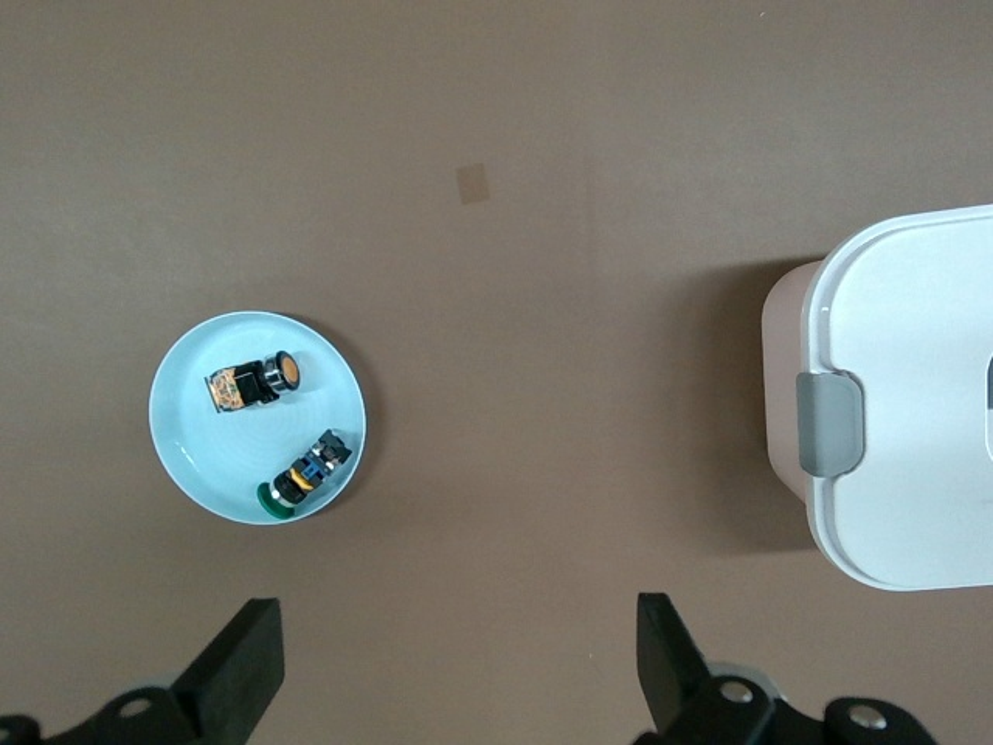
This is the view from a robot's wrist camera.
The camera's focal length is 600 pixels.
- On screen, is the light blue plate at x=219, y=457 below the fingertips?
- no
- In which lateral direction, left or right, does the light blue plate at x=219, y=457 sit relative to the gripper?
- left
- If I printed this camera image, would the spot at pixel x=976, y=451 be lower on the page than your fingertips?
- no
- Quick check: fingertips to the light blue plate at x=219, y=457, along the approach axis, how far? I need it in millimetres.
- 368 mm
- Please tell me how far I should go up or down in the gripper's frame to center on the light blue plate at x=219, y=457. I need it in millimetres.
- 40 mm down
